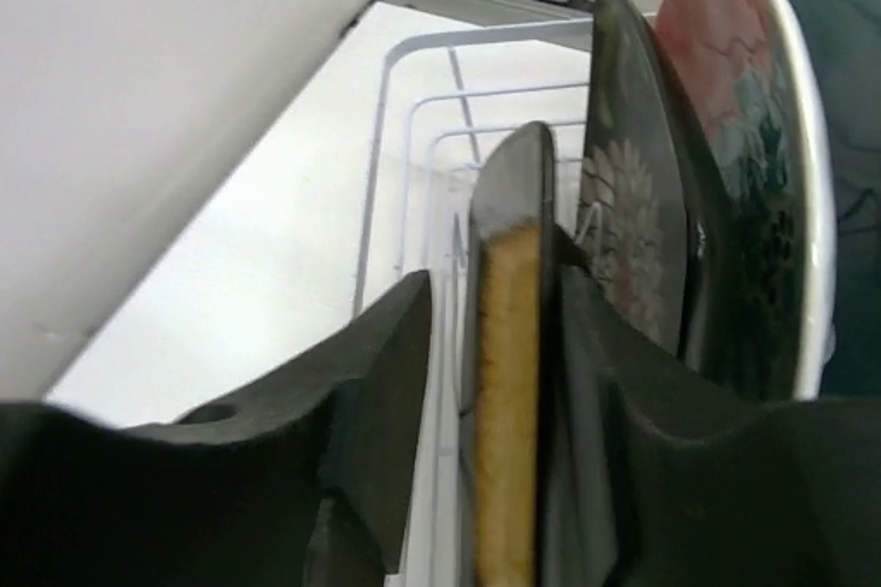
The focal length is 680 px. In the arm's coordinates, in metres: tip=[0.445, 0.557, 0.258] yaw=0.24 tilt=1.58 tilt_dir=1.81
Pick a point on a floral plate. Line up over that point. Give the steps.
Floral plate: at (726, 24)
Spot straight below the gripper: (563, 536)
Offset right in the image: about 0.079 m
Offset up in the image: about 0.124 m
Image right, in the arm's axes = (cos(yaw), sin(yaw)) = (cos(0.24), sin(0.24)) = (0.971, 0.238)
Image up, in the arm's axes = (-sin(yaw), cos(yaw)) = (-0.238, 0.971)
Move = offset right * image right + offset up * image up = 0.079 * (0.971, 0.238) + 0.124 * (-0.238, 0.971) = (0.047, 0.139) m
Goal = tip + move = (0.445, 0.557) + (0.047, 0.139) = (0.492, 0.696) m
Length of the move = sqrt(0.047^2 + 0.139^2) = 0.147 m
Lined up before moving (within 0.02 m)? 0.147 >= 0.02, so no
